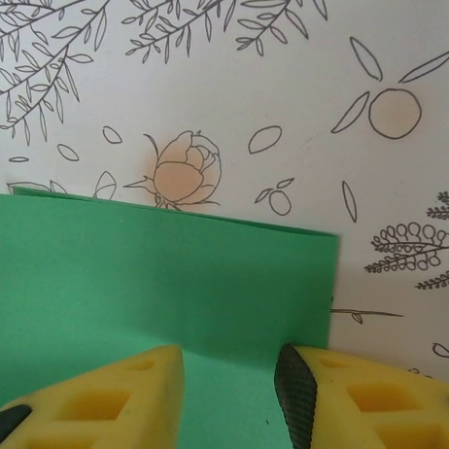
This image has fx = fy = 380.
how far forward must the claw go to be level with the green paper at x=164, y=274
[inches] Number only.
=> 0.5
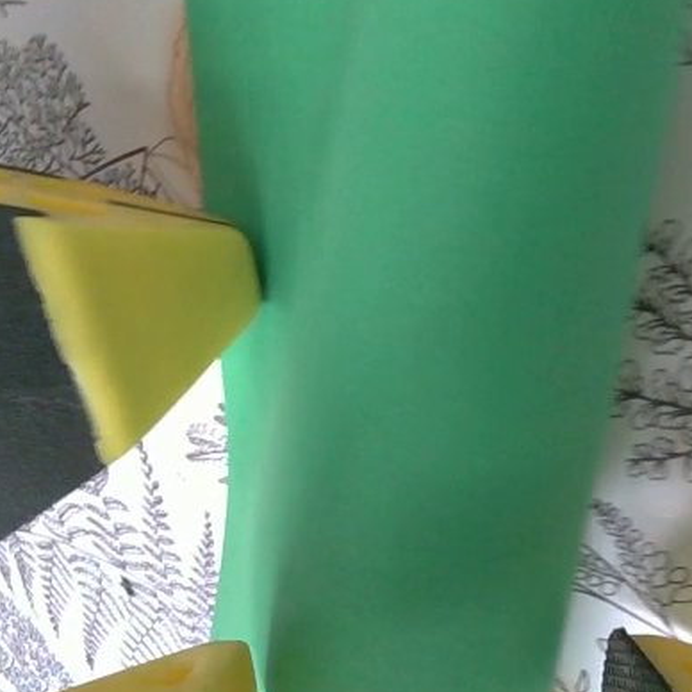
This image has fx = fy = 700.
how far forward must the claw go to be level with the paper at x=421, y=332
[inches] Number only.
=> 0.4
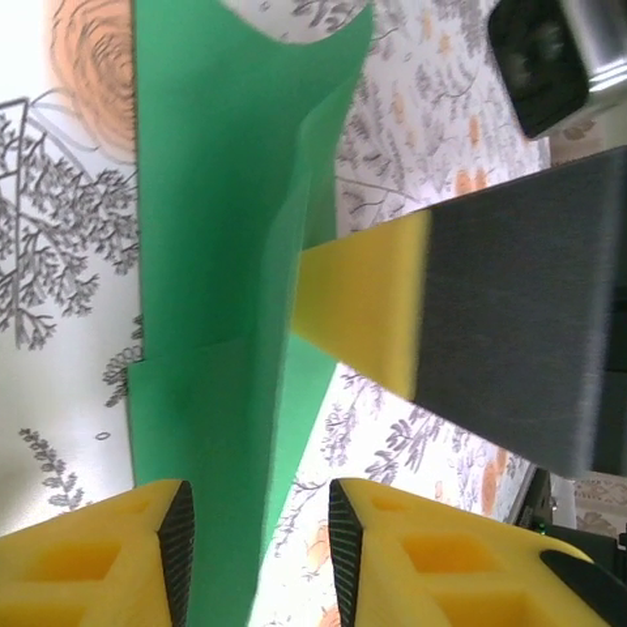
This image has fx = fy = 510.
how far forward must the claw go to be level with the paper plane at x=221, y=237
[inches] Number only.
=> 2.6
